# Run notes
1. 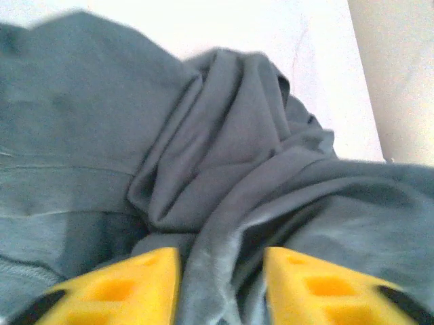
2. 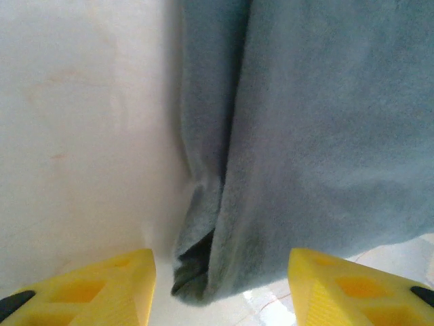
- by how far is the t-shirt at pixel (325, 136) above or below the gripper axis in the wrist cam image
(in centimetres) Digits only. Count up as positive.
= 3.0
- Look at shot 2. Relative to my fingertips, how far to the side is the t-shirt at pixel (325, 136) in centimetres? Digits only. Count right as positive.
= 4.8
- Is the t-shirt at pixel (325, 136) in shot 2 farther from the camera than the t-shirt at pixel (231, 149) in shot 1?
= nope
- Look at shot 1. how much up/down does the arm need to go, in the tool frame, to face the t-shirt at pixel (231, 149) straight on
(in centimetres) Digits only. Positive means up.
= 0.3
